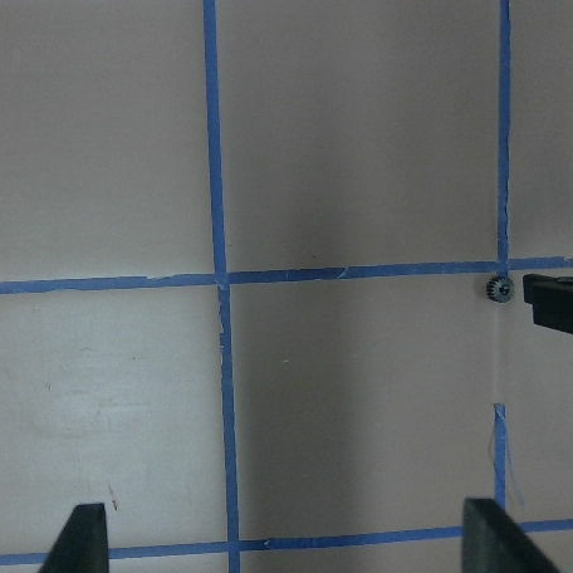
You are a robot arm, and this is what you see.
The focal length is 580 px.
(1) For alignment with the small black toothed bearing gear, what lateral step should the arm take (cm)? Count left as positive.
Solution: -21.4
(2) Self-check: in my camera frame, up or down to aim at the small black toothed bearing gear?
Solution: up
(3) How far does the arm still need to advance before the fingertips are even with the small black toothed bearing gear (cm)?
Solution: 34.3
